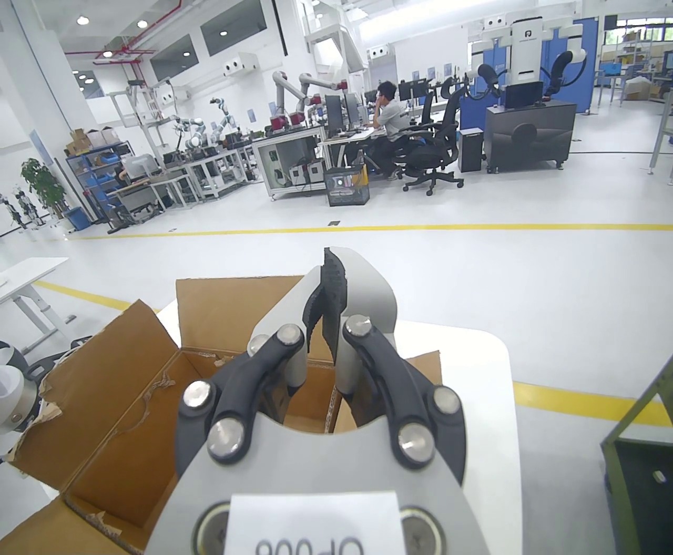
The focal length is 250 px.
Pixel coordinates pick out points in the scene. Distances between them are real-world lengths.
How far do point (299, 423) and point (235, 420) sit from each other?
414 millimetres

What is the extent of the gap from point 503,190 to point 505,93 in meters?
1.295

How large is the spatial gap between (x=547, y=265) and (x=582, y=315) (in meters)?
0.421

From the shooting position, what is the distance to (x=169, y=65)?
5.850m

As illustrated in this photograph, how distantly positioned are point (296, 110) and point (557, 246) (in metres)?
3.643

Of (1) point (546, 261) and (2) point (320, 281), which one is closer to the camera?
(2) point (320, 281)

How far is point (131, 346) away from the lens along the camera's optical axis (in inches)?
13.47

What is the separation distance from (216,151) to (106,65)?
13.812 feet

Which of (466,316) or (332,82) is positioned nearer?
(466,316)

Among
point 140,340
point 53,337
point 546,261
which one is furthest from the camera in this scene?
point 53,337

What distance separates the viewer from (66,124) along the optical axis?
4.238 metres

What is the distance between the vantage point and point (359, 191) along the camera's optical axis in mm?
2877

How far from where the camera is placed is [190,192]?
469.3 centimetres

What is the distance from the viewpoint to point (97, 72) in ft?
17.561

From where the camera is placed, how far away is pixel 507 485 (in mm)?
300

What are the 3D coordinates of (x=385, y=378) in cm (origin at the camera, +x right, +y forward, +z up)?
(1.6, 7.1, -3.1)

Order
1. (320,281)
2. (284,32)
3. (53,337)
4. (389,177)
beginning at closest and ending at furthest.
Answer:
(320,281) < (53,337) < (389,177) < (284,32)

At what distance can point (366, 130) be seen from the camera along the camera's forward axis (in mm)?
3043

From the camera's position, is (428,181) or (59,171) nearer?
(428,181)

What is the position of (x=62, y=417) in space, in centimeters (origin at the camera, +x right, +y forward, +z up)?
(-29.9, 26.0, -16.9)

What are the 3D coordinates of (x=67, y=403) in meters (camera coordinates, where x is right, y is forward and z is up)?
(-0.298, 0.268, -0.156)

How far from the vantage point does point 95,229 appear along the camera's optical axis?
4.607 meters

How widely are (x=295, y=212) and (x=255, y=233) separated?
22.92 inches
